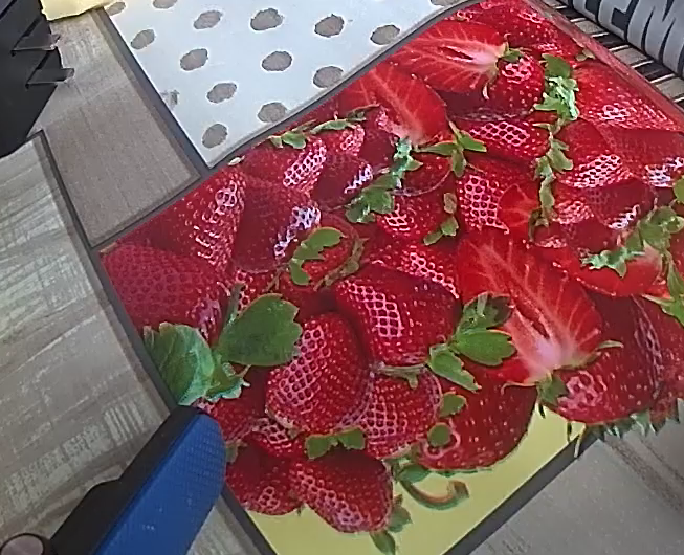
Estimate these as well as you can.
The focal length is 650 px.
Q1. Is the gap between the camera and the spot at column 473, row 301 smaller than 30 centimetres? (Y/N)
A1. Y.

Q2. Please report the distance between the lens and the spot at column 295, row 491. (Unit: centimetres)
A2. 10.8 centimetres.

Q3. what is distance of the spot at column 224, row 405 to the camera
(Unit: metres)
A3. 0.118 metres.

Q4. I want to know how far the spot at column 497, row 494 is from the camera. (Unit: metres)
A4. 0.102 metres.

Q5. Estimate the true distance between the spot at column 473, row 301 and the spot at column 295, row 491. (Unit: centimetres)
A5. 4.9 centimetres.

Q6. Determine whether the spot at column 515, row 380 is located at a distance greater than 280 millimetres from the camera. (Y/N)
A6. N.

